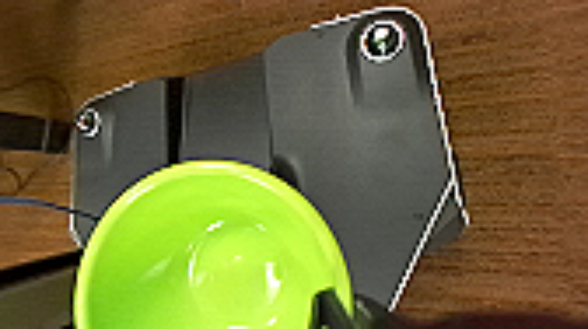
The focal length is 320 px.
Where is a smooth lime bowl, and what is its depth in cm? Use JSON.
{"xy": [211, 257], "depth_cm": 16.7}
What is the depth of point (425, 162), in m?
0.387
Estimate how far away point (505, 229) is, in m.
0.512
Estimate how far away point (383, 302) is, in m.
0.370
